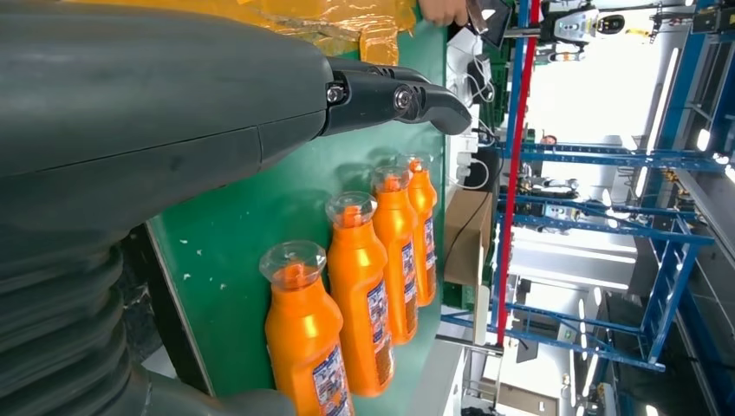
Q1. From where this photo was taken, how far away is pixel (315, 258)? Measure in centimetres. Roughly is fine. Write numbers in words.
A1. thirty-six centimetres

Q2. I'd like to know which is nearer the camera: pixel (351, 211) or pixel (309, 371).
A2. pixel (309, 371)

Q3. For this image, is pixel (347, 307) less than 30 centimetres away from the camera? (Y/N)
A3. N

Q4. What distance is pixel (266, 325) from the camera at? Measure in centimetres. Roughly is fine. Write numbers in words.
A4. thirty-six centimetres

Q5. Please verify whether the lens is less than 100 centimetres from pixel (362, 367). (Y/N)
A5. Y

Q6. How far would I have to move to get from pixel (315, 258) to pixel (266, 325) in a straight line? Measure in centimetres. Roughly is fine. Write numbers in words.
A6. eight centimetres

